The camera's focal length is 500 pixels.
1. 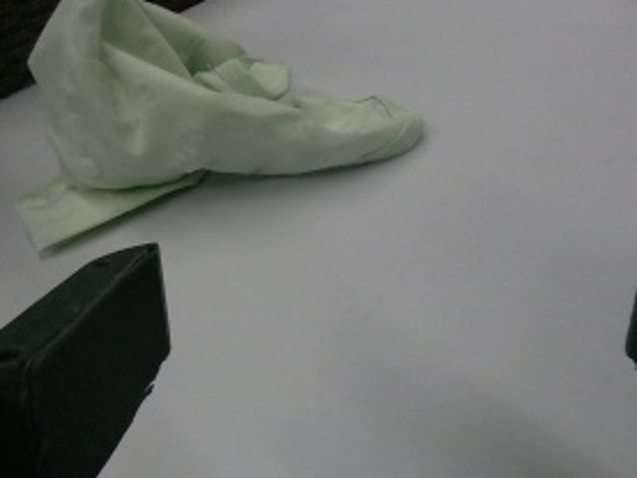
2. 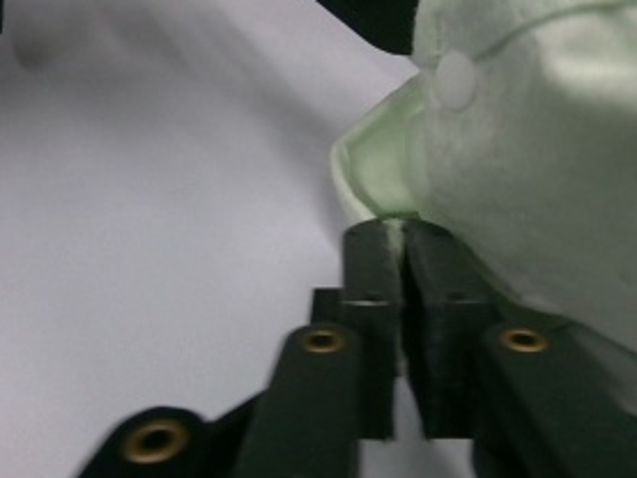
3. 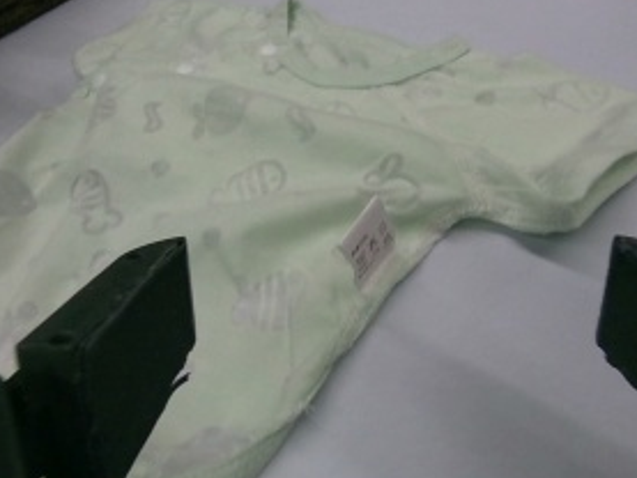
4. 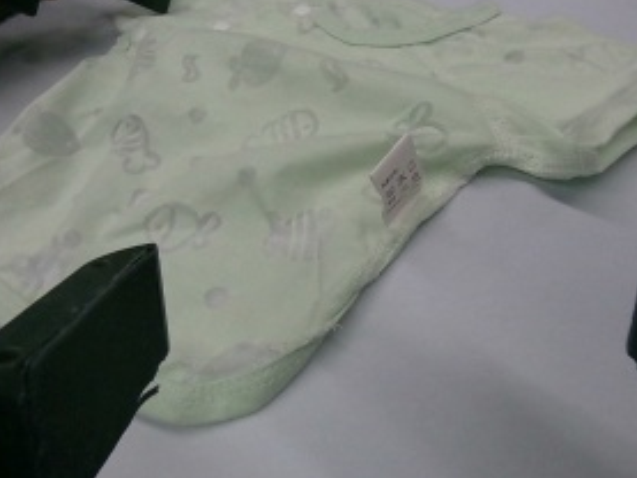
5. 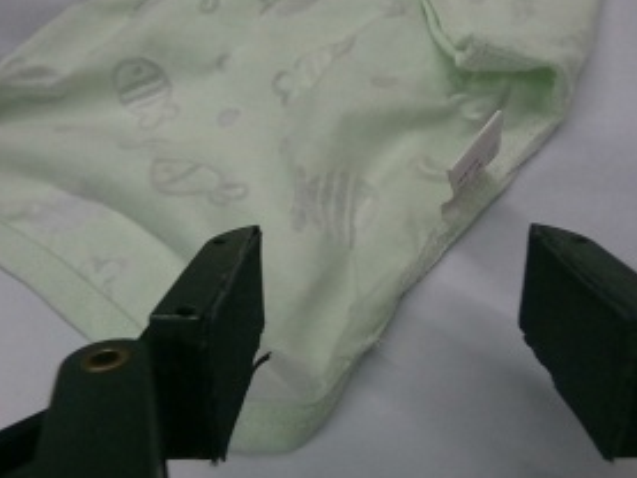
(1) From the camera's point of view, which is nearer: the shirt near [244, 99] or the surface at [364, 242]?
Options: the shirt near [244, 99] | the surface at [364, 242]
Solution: the surface at [364, 242]
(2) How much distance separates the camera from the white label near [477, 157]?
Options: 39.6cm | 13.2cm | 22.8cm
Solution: 13.2cm
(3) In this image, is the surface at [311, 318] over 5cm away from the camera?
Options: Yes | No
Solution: Yes
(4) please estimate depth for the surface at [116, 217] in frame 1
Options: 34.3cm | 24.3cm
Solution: 24.3cm
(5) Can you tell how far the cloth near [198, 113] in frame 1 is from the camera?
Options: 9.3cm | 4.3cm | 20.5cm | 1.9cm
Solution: 20.5cm
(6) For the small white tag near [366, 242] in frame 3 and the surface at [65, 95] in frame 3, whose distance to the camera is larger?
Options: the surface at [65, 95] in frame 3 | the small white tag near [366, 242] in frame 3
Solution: the surface at [65, 95] in frame 3
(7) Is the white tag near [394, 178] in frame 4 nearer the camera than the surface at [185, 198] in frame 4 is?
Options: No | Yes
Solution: Yes
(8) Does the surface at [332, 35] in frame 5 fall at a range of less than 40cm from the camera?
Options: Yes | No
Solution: Yes
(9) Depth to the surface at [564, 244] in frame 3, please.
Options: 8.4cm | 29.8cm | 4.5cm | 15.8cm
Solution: 15.8cm
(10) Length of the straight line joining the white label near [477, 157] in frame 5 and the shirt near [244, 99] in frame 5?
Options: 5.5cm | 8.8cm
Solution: 8.8cm
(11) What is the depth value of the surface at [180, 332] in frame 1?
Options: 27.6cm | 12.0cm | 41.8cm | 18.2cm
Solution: 18.2cm
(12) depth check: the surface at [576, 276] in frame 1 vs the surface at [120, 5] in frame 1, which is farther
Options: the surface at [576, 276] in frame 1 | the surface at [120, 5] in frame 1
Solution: the surface at [120, 5] in frame 1
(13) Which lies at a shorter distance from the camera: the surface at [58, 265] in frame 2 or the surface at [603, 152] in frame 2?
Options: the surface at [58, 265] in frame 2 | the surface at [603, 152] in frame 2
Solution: the surface at [603, 152] in frame 2
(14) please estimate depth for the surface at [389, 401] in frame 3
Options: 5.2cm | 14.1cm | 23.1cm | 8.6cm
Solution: 14.1cm
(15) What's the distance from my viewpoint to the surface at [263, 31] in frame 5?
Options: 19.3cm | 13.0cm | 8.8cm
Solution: 19.3cm
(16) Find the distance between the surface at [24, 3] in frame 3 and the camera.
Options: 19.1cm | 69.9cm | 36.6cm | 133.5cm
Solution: 36.6cm
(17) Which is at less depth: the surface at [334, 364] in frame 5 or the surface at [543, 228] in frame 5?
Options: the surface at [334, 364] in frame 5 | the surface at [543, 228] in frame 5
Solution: the surface at [543, 228] in frame 5
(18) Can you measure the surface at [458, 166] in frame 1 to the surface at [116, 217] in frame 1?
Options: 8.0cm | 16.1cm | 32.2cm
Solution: 16.1cm
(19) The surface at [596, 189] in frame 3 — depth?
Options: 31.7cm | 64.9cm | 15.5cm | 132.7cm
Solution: 15.5cm
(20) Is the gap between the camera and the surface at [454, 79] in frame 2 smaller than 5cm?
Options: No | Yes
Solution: No
